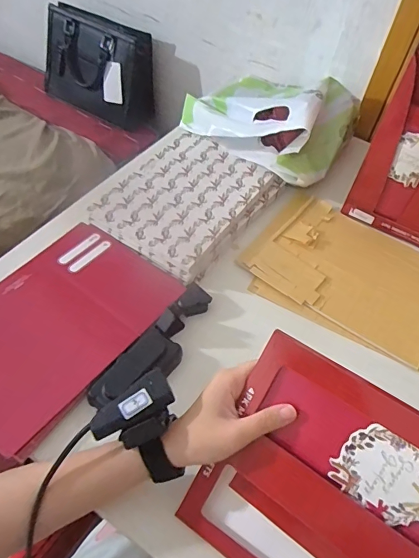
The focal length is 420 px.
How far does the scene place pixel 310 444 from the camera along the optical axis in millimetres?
330

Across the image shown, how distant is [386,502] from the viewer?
1.006ft

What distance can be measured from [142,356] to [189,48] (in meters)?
0.74

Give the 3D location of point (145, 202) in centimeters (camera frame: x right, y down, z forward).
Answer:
(-9.0, -10.8, 59.3)

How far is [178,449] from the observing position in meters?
0.34

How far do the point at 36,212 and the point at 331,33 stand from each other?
622 millimetres

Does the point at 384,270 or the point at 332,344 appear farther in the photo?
the point at 384,270

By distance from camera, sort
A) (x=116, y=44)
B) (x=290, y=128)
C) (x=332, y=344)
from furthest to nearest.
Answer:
1. (x=116, y=44)
2. (x=290, y=128)
3. (x=332, y=344)

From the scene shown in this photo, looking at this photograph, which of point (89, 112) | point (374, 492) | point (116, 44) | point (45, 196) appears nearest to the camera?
point (374, 492)

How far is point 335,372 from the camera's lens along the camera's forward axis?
0.34m

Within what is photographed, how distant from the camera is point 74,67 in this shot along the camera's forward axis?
95.0 cm

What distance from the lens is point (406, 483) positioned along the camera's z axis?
0.30 metres

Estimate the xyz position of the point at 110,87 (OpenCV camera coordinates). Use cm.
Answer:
(-22.2, -43.0, 94.3)

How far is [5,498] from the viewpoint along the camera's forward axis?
0.36 meters

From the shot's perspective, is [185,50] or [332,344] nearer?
[332,344]

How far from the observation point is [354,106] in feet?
2.32

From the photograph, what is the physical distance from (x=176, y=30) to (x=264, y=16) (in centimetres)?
21.2

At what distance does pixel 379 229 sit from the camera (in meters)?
0.64

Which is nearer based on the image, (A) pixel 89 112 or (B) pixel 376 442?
(B) pixel 376 442

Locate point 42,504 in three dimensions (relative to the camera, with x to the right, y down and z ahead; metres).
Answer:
(-0.137, 0.186, 0.345)

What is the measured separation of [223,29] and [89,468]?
2.727 ft

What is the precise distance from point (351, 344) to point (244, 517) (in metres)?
0.24

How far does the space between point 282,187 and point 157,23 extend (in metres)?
0.52
